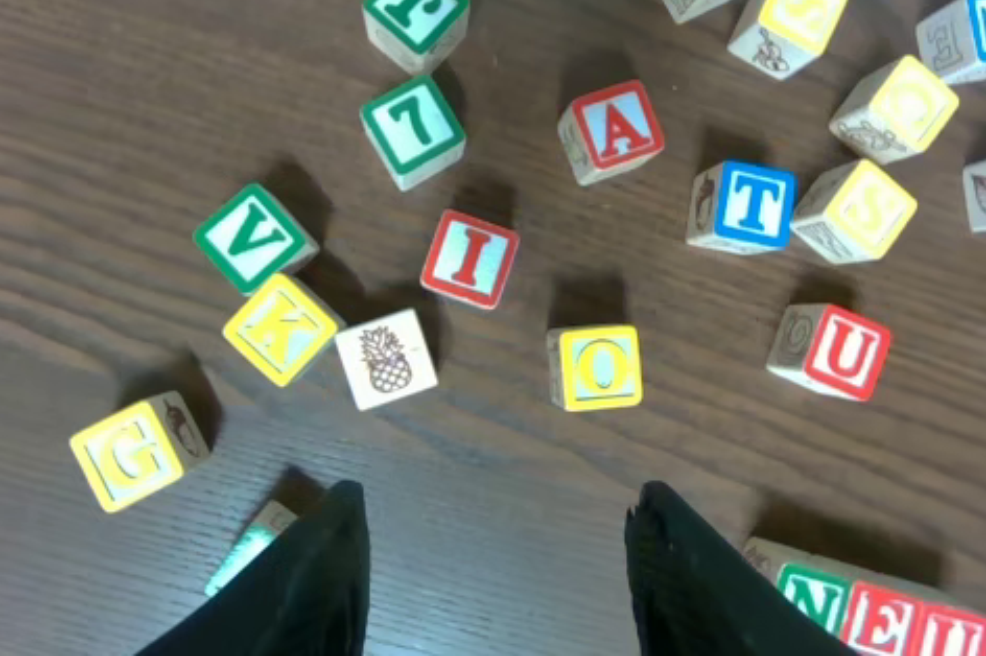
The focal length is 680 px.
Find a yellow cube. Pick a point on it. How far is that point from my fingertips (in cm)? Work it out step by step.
Where the fingertips would meet: at (486, 521), depth ≈ 9.5 cm
Yellow cube: at (853, 214), depth ≈ 26.6 cm
Ahead = object depth − fingertip depth = 26.6 − 9.5 = 17.1 cm
Right of the fingertips ≈ 14.3 cm
Down from the fingertips ≈ -6.0 cm
Total distance = √(ahead² + right² + down²) = √(17.1² + 14.3² + (-6.0)²) = 23.1 cm
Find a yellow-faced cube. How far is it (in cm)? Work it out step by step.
Pixel: (283, 329)
Opposite edges: (251, 363), (313, 295)
Size in pixels = √((313 − 251)² + (363 − 295)²) = 92 px
Real size ≈ 3.2 cm
Distance = focal length × real size / size in pixels = 680 × 3.2 / 92 = 23.7 cm
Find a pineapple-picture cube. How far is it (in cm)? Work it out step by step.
Pixel: (385, 349)
Opposite edges: (345, 373), (426, 345)
Size in pixels = √((426 − 345)² + (373 − 345)²) = 86 px
Real size ≈ 3.1 cm
Distance = focal length × real size / size in pixels = 680 × 3.1 / 86 = 24.5 cm
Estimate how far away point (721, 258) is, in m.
0.291
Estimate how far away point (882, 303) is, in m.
0.297
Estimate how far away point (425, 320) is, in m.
0.278
